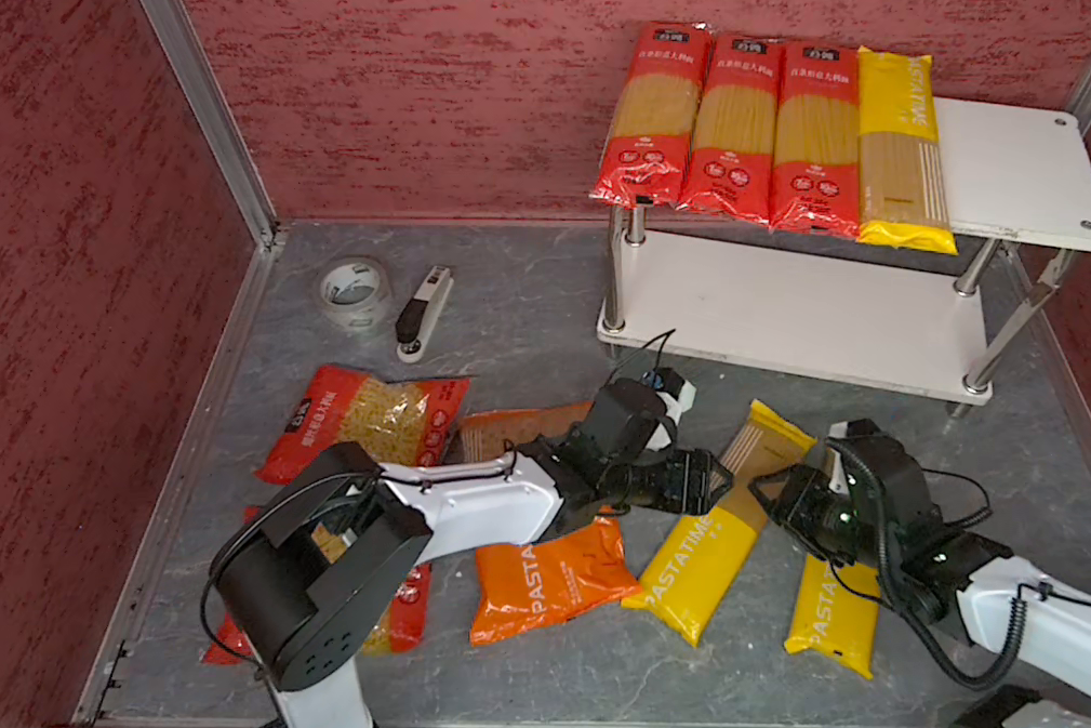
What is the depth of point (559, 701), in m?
0.80
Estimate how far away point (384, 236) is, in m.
1.22
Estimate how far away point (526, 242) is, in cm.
120.7
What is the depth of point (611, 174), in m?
0.77
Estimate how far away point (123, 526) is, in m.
0.93
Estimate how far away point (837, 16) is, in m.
0.98
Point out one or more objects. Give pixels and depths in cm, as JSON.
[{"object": "yellow spaghetti bag crosswise", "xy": [901, 185], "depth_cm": 75.7}, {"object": "black white stapler", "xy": [418, 317], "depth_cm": 107.7}, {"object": "white two-tier shelf", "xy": [719, 291], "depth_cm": 107.2}, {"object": "clear packing tape roll", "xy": [357, 290], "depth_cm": 114.6}]
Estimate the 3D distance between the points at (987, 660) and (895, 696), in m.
0.12
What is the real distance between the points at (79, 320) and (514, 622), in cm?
56.1
